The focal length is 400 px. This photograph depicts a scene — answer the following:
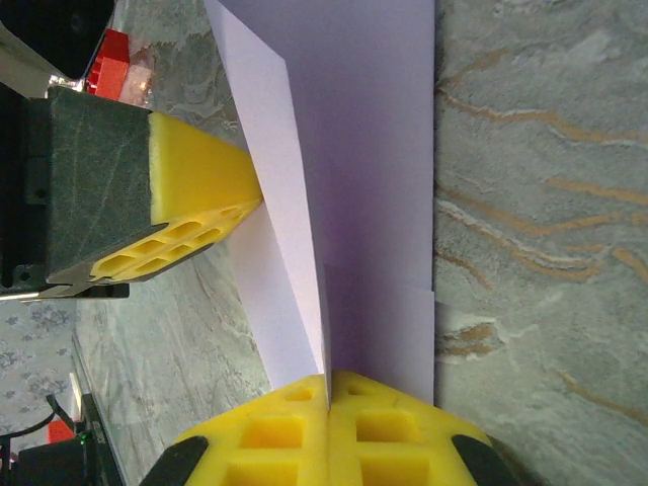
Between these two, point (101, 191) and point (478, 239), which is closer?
point (478, 239)

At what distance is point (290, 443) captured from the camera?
0.073 meters

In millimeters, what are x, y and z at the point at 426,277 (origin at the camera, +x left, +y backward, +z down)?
(-21, -83, 7)

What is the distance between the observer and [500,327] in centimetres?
7.1

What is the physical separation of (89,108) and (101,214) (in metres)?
0.033

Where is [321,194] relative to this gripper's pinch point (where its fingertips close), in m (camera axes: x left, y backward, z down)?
(0.002, -0.018, -0.049)

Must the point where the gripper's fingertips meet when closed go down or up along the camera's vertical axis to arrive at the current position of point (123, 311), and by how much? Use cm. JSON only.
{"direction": "down", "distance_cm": 2.2}

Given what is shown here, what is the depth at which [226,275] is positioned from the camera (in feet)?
0.546

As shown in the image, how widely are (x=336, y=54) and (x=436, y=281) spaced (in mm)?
68

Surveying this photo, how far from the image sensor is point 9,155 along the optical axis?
4.75 inches

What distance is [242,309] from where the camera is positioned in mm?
154

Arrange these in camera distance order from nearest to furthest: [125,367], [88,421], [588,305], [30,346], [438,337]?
[588,305] → [438,337] → [125,367] → [88,421] → [30,346]

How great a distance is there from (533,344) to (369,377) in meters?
0.039

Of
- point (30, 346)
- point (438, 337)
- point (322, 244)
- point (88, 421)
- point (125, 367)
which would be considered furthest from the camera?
point (30, 346)

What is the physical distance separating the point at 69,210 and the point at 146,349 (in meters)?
0.181

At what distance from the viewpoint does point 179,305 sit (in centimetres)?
21.4

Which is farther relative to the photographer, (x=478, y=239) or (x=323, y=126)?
(x=323, y=126)

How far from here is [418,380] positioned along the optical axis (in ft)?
0.274

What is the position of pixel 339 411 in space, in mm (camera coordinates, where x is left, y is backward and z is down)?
(-3, -72, 31)

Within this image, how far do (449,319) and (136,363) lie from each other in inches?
10.99

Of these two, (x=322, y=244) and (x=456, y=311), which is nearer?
(x=456, y=311)

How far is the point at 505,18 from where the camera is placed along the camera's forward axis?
0.071 metres

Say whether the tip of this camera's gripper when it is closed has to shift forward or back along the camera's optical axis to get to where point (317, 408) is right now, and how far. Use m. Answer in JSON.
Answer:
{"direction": "back", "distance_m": 0.020}

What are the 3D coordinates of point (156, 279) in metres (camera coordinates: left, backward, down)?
(0.108, -0.251, 0.023)

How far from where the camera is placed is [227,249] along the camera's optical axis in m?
0.166

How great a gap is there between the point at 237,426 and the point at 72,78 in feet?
0.530

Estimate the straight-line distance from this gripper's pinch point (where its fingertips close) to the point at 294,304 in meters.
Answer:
0.037
